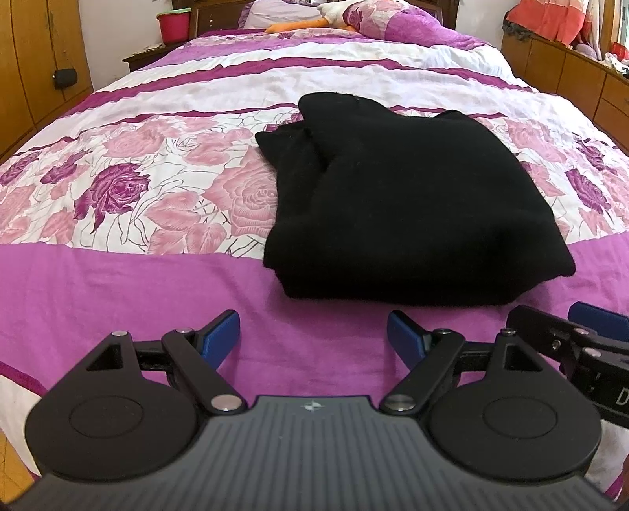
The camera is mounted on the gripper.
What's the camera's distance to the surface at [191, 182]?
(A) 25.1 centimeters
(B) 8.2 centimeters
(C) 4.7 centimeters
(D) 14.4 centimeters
(A) 25.1 centimeters

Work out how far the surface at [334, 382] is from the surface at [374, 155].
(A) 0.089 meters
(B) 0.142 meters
(B) 0.142 meters

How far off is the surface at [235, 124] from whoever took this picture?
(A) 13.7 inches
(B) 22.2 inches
(A) 13.7 inches

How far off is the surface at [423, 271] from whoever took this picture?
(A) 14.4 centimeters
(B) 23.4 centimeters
(A) 14.4 centimeters

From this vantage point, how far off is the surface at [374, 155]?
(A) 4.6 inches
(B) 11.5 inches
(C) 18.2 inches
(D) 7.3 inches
(D) 7.3 inches

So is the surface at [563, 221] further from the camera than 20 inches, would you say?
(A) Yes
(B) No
(B) No

